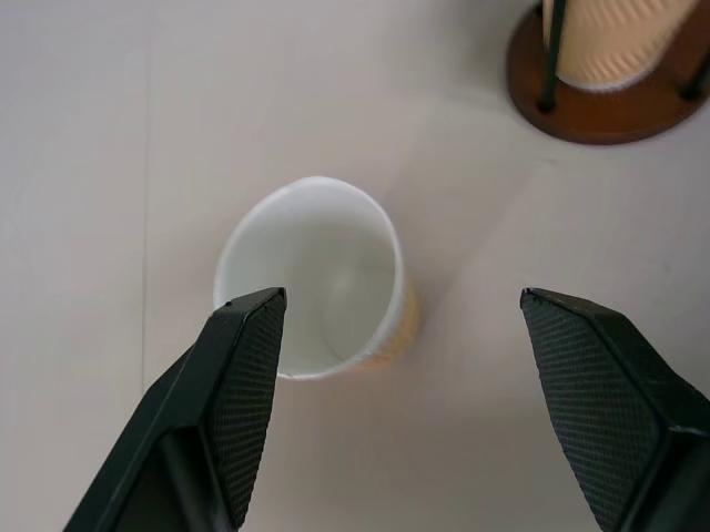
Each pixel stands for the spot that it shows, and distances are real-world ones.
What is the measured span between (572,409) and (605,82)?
0.640 ft

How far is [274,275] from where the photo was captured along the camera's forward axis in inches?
7.27

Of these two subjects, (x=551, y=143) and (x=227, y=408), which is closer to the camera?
(x=227, y=408)

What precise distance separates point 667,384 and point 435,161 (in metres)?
0.192

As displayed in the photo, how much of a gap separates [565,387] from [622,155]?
0.173 metres

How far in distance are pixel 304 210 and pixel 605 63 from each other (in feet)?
0.516

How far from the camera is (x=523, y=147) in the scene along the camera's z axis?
22.6 cm

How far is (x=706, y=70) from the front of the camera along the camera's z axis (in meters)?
0.187

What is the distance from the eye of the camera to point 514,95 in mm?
228

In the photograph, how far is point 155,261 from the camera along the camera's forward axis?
0.939 feet

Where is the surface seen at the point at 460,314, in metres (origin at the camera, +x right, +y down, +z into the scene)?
(0.050, 0.022, 0.208)

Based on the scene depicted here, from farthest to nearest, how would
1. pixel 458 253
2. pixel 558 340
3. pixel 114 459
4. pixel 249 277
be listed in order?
pixel 458 253, pixel 249 277, pixel 558 340, pixel 114 459

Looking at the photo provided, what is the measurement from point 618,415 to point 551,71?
0.180 metres

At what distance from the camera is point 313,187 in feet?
0.527

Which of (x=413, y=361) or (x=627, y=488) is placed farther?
(x=413, y=361)

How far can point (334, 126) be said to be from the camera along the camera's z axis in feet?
0.881

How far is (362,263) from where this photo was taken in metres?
0.223

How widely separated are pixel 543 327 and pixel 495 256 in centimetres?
12.4

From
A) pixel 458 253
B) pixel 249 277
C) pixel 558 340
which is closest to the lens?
pixel 558 340

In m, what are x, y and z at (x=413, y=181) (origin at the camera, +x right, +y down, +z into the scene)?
(0.032, -0.048, 0.241)

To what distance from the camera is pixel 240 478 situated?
71 mm

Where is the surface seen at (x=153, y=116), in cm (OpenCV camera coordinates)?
(-15.1, -11.4, 32.4)

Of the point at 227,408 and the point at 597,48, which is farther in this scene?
the point at 597,48
